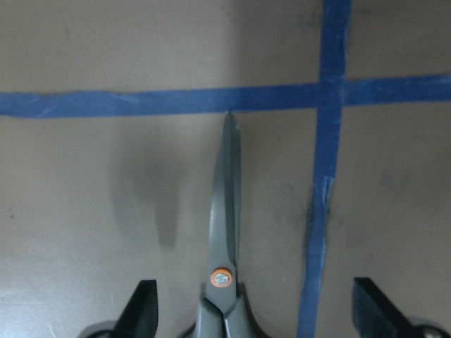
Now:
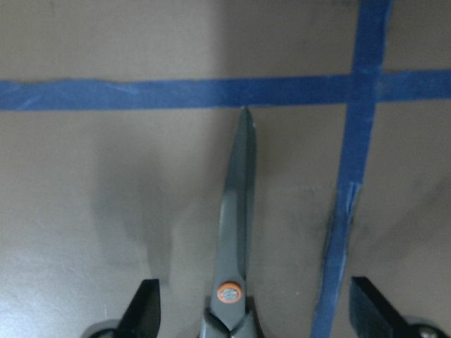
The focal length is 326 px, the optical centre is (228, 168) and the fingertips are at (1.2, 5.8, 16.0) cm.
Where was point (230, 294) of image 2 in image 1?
[222, 279]
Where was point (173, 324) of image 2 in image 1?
[173, 309]
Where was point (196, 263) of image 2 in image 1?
[192, 252]
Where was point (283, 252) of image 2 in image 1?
[269, 241]
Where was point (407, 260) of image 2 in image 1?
[381, 248]
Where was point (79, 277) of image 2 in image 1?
[89, 265]
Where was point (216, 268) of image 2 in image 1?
[209, 255]
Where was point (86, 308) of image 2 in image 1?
[94, 295]
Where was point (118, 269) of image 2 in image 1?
[122, 258]
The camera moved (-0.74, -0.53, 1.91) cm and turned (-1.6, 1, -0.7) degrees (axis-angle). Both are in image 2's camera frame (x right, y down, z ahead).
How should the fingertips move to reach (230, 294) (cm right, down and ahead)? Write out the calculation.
In image 1: (222, 279)
Lens distortion: small
Corrected for the turn = (222, 279) rotated by (1.6, -1, 0.7) degrees = (215, 269)
Disparity in y = 269 − 294 = -25 px
Pixels from centre = 269 − 168 = 101 px
Depth = (focal length × move down − pixels from centre × move ahead) / disparity = (326 × (-0.53) − 101 × 1.91) / (-25) = (-172.78 − 192.91) / (-25) = -365.69 / (-25) = 14.6 cm
Right of the camera = (x − centre x) × depth / focal length = (230 − 228) × 14.6 / 326 = 0.1 cm
Down from the camera = (y − centre y) × depth / focal length = (294 − 168) × 14.6 / 326 = 5.6 cm
Offset = (right, down, depth) − fingertips = (0.1, 5.6, 14.6) − (1.2, 5.8, 16.0) = (-1.1, -0.2, -1.4) cm
Between the fingers? yes
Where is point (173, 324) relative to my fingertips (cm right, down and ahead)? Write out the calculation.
In image 1: (173, 309)
Lens distortion: small
Corrected for the turn = (173, 309) rotated by (1.6, -1, 0.7) degrees = (166, 298)
Disparity in y = 298 − 324 = -26 px
Pixels from centre = 298 − 168 = 130 px
Depth = (focal length × move down − pixels from centre × move ahead) / disparity = (326 × (-0.53) − 130 × 1.91) / (-26) = (-172.78 − 248.3) / (-26) = -421.08 / (-26) = 16.2 cm
Right of the camera = (x − centre x) × depth / focal length = (173 − 228) × 16.2 / 326 = -2.7 cm
Down from the camera = (y − centre y) × depth / focal length = (324 − 168) × 16.2 / 326 = 7.8 cm
Offset = (right, down, depth) − fingertips = (-2.7, 7.8, 16.2) − (1.2, 5.8, 16.0) = (-3.9, 2.0, 0.2) cm
Between the fingers? no
